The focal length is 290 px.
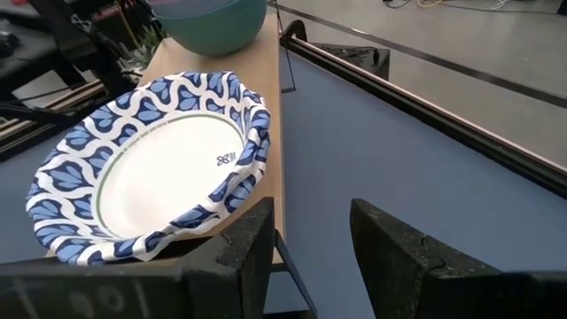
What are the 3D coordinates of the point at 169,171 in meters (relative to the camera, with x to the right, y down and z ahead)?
(-0.086, 0.007, 0.211)

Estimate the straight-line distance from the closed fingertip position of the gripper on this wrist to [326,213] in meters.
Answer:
0.280

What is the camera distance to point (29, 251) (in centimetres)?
43.0

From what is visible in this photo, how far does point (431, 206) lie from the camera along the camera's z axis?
36.1 cm

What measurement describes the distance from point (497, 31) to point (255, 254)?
2.721 metres

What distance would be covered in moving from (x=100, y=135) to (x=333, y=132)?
13.43 inches

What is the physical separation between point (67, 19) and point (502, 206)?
2.532 feet

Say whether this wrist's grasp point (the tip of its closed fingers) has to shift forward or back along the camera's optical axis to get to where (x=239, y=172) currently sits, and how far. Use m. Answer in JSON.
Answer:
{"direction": "forward", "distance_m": 0.047}

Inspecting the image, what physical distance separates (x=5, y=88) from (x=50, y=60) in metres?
0.138

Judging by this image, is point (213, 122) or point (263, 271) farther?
point (213, 122)

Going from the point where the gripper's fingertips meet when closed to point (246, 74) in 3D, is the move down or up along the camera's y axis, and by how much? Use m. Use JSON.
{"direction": "up", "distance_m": 0.120}

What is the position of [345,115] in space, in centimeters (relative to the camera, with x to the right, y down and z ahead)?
(10.2, -8.1, 50.5)

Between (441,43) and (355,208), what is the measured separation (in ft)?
8.138

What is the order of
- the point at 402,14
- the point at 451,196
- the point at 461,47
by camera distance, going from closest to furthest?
the point at 451,196
the point at 461,47
the point at 402,14

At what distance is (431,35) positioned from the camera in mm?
2211

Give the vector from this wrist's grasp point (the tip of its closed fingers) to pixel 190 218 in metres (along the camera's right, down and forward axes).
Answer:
(-0.060, 0.010, 0.036)

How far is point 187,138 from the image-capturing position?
0.226 meters

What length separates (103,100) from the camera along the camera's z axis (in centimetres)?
65.2

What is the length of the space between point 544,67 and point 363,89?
1909 millimetres

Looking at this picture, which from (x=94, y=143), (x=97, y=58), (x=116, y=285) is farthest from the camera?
(x=97, y=58)

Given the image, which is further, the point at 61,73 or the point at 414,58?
the point at 414,58

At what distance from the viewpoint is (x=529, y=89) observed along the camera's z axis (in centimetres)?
165.5

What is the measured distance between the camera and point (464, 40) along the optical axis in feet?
6.870

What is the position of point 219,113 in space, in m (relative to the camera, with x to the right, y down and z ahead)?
(-0.055, -0.039, 0.232)

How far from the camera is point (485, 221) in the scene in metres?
0.336

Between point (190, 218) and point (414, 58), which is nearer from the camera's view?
point (190, 218)

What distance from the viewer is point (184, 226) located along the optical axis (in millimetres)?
147
